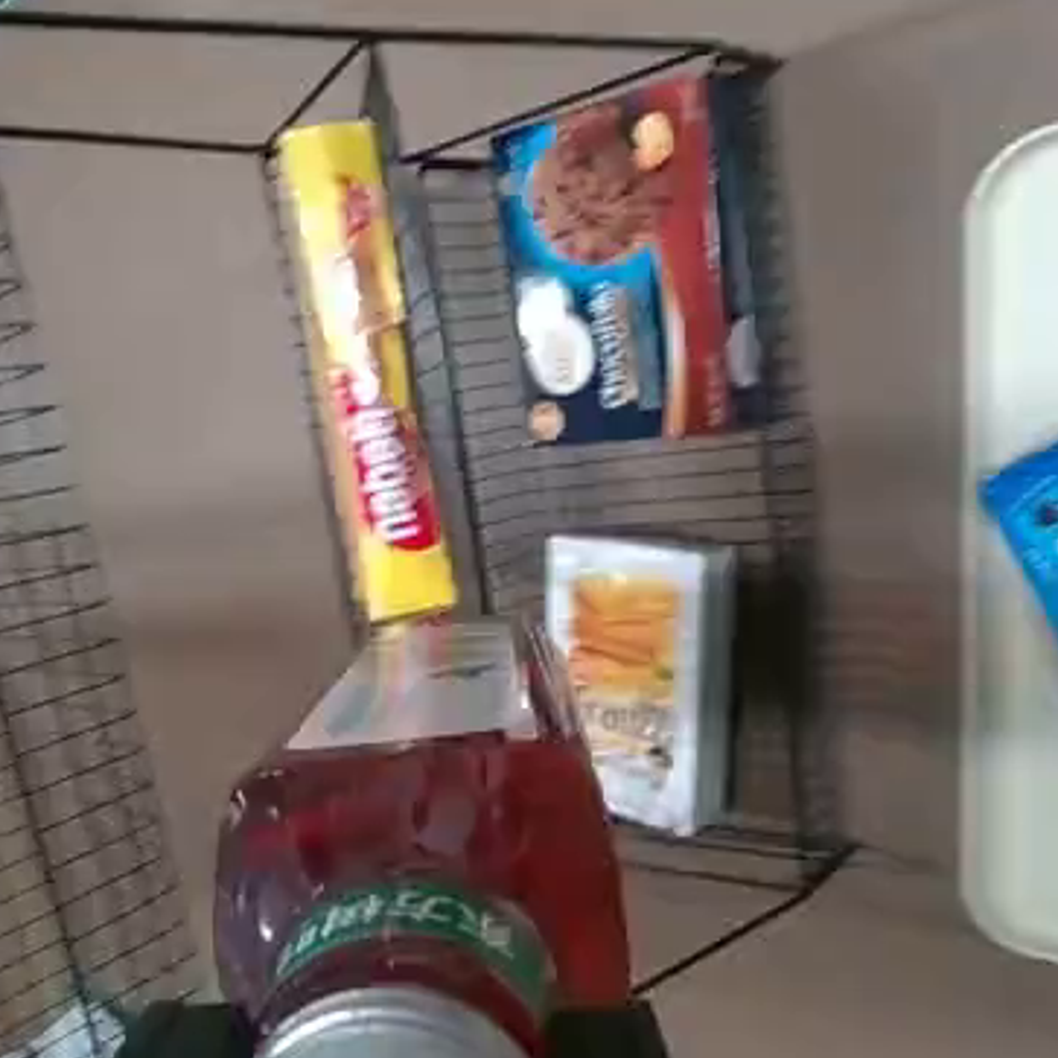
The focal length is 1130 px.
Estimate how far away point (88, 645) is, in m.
1.076
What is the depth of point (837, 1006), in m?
0.651
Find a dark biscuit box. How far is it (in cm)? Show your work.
Pixel: (622, 187)
Opposite edges: (615, 97), (649, 436)
Apparent size = √((649 - 615)² + (436 - 97)²) = 341 px
Actual size ≈ 15.5 cm
Depth = focal length · actual size / apparent size = 1130 · 15.5 / 341 = 51.4 cm
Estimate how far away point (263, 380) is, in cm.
81.2
